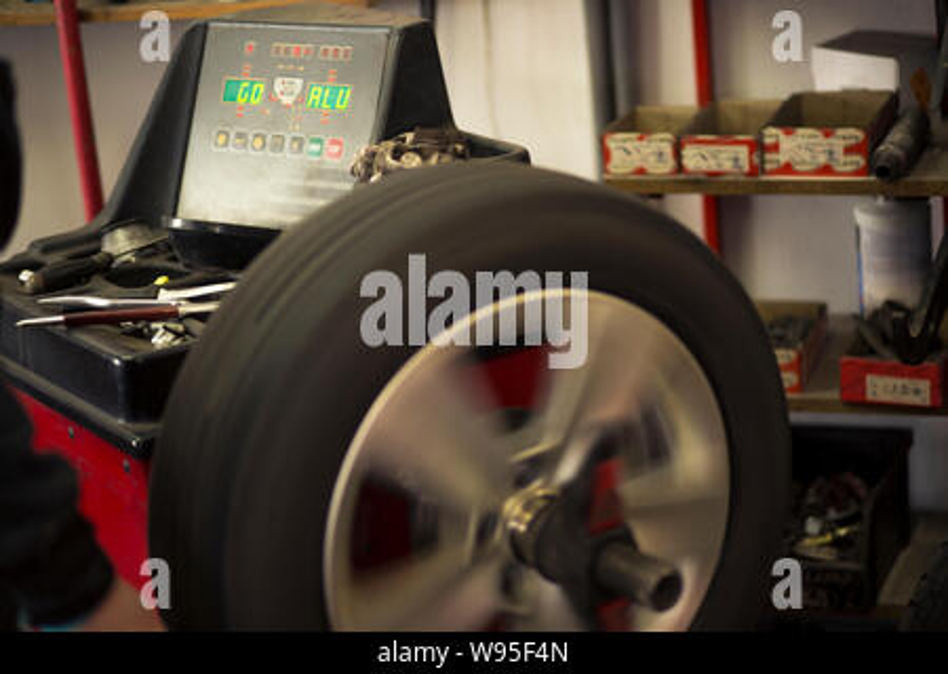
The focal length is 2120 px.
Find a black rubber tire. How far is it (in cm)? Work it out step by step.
Location: (327, 380)
Edge pixels: (156, 456), (744, 298)
Size in pixels = sqrt((744 - 156)**2 + (456 - 298)**2) = 609 px
Real size ~ 53.6 cm
Distance from the camera = focal length * real size / size in pixels = 2120 * 53.6 / 609 = 186.6 cm
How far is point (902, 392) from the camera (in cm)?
389.0
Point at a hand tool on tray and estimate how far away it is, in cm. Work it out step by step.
Location: (123, 314)
Edge pixels: (17, 323), (218, 306)
Size in pixels = sqrt((218 - 17)**2 + (323 - 306)**2) = 202 px
Real size ~ 23.7 cm
Distance from the camera = focal length * real size / size in pixels = 2120 * 23.7 / 202 = 248.7 cm
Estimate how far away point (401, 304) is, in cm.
182.1
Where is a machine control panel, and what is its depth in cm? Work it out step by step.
Location: (279, 121)
Edge pixels: (201, 220), (361, 26)
Size in pixels = sqrt((361 - 201)**2 + (220 - 26)**2) = 251 px
Real size ~ 33.9 cm
Distance from the camera = focal length * real size / size in pixels = 2120 * 33.9 / 251 = 286.3 cm
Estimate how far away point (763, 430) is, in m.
2.080
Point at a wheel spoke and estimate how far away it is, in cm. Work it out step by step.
Location: (428, 592)
Edge pixels: (344, 607), (498, 580)
Size in pixels = sqrt((498 - 344)**2 + (607 - 580)**2) = 156 px
Real size ~ 14.0 cm
Distance from the camera = focal length * real size / size in pixels = 2120 * 14.0 / 156 = 190.3 cm
